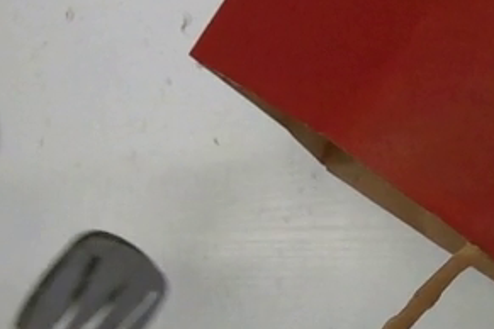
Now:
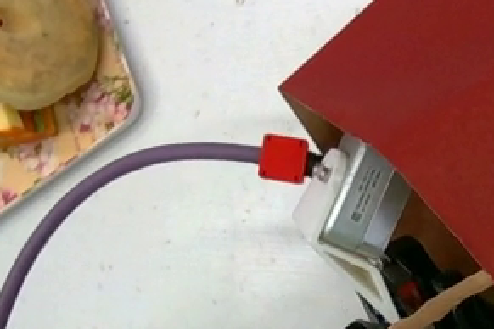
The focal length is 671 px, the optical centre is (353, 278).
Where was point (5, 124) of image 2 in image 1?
out of view
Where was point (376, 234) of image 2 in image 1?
moved
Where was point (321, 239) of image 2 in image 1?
moved
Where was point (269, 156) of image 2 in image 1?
moved
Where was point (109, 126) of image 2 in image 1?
out of view
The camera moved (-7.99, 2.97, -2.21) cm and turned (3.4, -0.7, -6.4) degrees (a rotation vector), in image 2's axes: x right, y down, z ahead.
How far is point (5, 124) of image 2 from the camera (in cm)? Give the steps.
Match in image 1: out of view, so can't triangulate
Depth by eye ≈ 45.5 cm
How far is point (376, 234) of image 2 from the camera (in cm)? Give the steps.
Match in image 1: it moved, so can't triangulate
Depth by eye ≈ 22.9 cm
